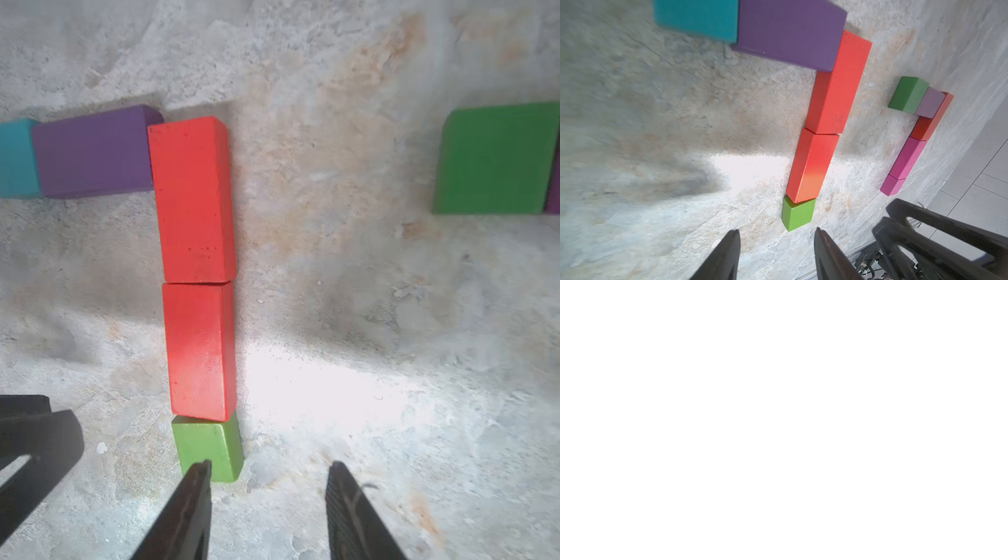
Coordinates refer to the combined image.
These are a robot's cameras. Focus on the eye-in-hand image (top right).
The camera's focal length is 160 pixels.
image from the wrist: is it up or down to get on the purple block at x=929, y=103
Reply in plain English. It has to go up to point at the purple block at x=929, y=103.
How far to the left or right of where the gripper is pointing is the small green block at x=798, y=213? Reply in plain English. 1.9 centimeters to the right, roughly.
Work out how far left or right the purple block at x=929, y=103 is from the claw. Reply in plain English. 17.0 centimeters to the right, roughly.
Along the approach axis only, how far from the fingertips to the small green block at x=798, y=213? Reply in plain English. The small green block at x=798, y=213: 3.9 centimeters.
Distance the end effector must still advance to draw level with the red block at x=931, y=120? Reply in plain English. It's 13.0 centimeters.
